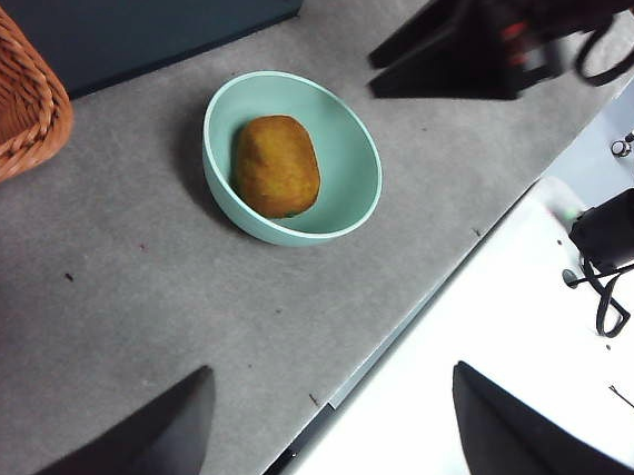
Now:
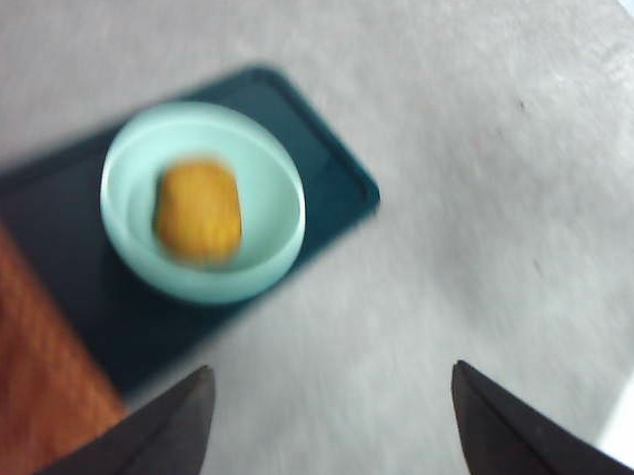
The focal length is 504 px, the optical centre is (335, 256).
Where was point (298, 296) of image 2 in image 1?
[221, 64]
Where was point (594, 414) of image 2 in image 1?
[495, 209]
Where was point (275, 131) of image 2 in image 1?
out of view
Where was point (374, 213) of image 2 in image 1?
[298, 13]
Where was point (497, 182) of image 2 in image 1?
hidden
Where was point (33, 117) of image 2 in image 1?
out of view
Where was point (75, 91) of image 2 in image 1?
out of view
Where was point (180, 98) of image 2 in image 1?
out of view
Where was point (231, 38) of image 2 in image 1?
out of view
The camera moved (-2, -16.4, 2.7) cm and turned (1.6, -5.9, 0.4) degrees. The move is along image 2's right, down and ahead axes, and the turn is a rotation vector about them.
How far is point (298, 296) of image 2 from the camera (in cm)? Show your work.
Match in image 1: (221, 64)
Lens distortion: small
With the camera's turn undone = (221, 64) rotated by (-1.6, 5.9, -0.4) degrees = (274, 84)
Disparity in y = 84 - 296 = -212 px
Pixels from centre = 84 - 256 = -172 px
Depth = (focal length × move down - pixels from centre × move ahead) / disparity = (504 × (-16.4) - (-172) × 2.7) / (-212) = (-8265.6 - (-464.4)) / (-212) = -7801.2 / (-212) = 36.8 cm
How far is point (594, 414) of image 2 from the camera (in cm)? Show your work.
Match in image 1: (495, 209)
Lens distortion: small
With the camera's turn undone = (495, 209) rotated by (-1.6, 5.9, -0.4) degrees = (554, 220)
Disparity in y = 220 - 414 = -194 px
Pixels from centre = 220 - 256 = -36 px
Depth = (focal length × move down - pixels from centre × move ahead) / disparity = (504 × (-16.4) - (-36) × 2.7) / (-194) = (-8265.6 - (-97.2)) / (-194) = -8168.4 / (-194) = 42.1 cm
